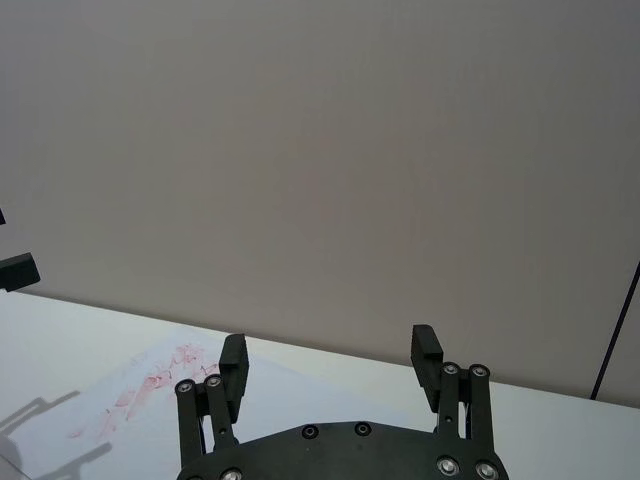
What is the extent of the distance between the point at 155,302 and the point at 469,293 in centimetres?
38.1

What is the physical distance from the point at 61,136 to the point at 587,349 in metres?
0.630

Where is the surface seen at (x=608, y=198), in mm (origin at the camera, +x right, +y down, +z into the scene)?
(265, -39, 360)

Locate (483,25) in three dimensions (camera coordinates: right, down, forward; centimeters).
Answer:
(13.4, -17.9, 32.4)

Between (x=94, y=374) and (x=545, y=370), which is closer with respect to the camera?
(x=94, y=374)

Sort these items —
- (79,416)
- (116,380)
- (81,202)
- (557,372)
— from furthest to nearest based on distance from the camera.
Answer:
1. (81,202)
2. (557,372)
3. (116,380)
4. (79,416)

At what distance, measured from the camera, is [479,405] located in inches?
5.11

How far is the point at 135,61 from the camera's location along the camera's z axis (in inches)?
15.83

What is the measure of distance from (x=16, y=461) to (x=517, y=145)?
501 mm

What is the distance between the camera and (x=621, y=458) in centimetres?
33.2

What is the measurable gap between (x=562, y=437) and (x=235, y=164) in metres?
0.406

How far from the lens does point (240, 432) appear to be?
342 millimetres

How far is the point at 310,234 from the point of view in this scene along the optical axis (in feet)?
1.410

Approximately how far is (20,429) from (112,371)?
3.23 inches

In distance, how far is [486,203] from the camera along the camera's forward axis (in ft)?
1.258

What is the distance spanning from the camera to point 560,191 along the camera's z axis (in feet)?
1.203

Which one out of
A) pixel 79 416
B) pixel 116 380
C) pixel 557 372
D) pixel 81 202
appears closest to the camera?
pixel 79 416

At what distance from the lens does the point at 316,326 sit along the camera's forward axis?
46.7 centimetres

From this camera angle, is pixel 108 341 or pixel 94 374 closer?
pixel 94 374

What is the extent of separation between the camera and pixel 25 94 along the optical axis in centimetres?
43.1

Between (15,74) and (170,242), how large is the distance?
0.793ft

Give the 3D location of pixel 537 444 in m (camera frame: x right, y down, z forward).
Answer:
(0.188, 0.179, 0.340)

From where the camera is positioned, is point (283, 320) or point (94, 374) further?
point (283, 320)
